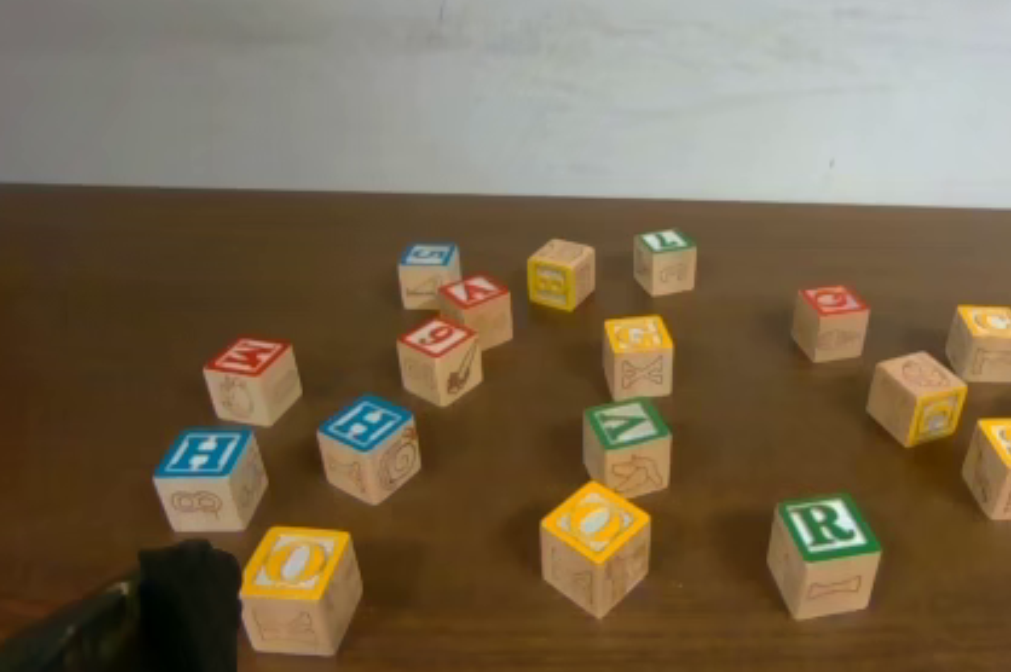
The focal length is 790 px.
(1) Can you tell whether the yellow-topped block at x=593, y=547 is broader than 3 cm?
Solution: Yes
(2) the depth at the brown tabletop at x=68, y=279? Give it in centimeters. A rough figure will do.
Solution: About 51 cm
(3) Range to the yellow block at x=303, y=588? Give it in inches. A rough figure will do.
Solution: About 10 in
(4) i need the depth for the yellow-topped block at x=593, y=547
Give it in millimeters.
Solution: About 281 mm
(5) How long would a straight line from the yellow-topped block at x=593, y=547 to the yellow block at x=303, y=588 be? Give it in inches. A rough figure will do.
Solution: About 4 in
